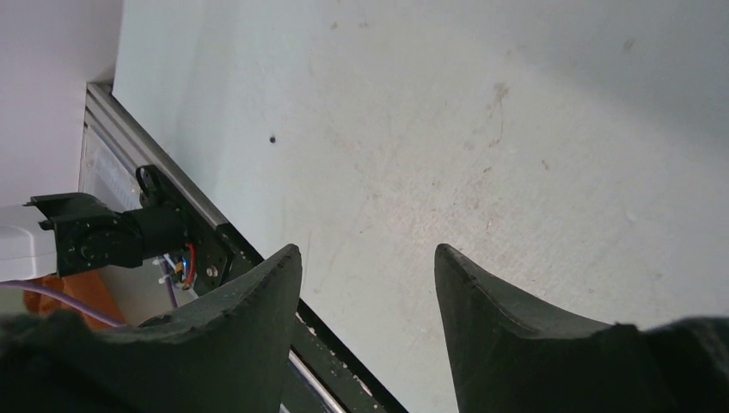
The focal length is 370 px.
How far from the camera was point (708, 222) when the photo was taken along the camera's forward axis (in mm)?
196

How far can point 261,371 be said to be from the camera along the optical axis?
0.316 ft

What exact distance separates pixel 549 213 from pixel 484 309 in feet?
0.598

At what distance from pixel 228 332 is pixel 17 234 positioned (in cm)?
38.1

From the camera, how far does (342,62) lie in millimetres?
311

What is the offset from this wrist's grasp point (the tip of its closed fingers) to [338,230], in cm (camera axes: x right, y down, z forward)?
(-2.7, 0.4, 19.5)

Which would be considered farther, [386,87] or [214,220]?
[214,220]

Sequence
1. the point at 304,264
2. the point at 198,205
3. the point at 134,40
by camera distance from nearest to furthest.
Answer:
the point at 304,264, the point at 198,205, the point at 134,40

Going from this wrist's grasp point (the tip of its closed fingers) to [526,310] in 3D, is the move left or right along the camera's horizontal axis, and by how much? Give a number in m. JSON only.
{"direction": "right", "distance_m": 0.035}

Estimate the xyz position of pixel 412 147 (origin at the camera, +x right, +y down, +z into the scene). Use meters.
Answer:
(0.034, -0.046, 0.288)

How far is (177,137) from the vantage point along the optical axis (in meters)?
0.468

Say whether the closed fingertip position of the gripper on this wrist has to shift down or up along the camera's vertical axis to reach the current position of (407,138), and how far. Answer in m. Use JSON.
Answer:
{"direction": "up", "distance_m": 0.071}

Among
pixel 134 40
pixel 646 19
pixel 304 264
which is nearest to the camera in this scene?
pixel 646 19

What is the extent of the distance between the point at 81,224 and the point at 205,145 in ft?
0.486

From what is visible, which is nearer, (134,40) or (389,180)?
(389,180)

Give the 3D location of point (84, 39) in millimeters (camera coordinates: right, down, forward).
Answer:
(-421, -249, 544)

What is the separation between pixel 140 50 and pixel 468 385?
1.859 feet

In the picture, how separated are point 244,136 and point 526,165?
28.6 cm

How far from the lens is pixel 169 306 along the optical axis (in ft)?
1.785

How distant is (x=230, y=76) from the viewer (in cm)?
39.2

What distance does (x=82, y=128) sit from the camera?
0.621 metres

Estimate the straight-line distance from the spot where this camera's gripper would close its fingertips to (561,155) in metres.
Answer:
0.155

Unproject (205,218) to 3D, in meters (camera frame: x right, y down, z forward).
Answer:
(-0.198, 0.015, 0.449)

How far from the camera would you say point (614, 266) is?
0.225 m

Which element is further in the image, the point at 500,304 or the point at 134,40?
the point at 134,40

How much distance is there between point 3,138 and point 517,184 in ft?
2.358

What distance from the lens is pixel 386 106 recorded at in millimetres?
294
